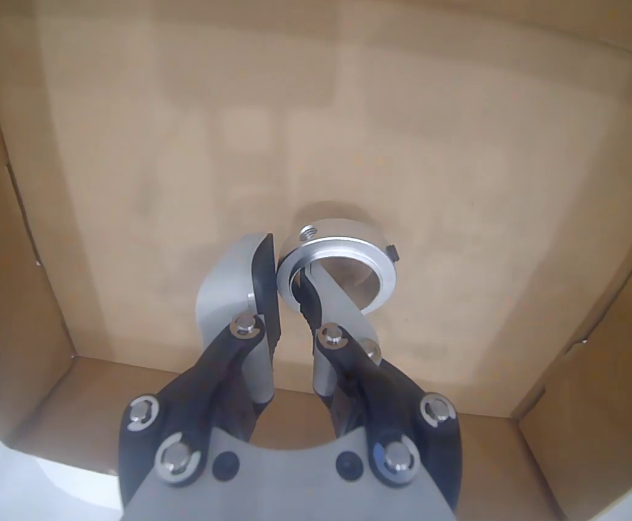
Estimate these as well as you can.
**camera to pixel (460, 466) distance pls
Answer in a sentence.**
From where the picture was taken, pixel (460, 466) is about 65 mm away.

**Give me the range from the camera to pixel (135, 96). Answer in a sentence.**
The picture puts pixel (135, 96) at a depth of 110 mm.

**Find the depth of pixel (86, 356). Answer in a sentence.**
The distance from the camera to pixel (86, 356) is 180 mm.

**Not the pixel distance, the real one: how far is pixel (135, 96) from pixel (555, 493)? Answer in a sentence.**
Pixel (135, 96) and pixel (555, 493) sit about 286 mm from each other.

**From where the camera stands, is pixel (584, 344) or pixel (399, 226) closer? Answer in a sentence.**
Depth-wise, of pixel (584, 344) and pixel (399, 226), the nearer is pixel (399, 226).

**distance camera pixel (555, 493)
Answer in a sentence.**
In this image, the depth of pixel (555, 493) is roughly 154 mm.

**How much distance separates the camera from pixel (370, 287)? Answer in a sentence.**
Relative to the camera, pixel (370, 287) sits at a depth of 128 mm.

